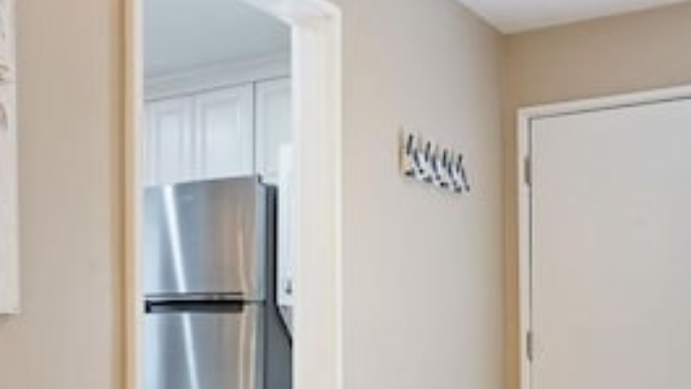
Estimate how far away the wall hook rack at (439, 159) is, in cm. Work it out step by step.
Edges: (399, 152), (468, 175)
Physical size ~ 26.9 cm
Apparent size = sqrt((468 - 399)**2 + (175 - 152)**2) = 73 px
Focal length ~ 860 px
Distance = focal length * physical size / apparent size = 860 * 26.9 / 73 = 316.9 cm
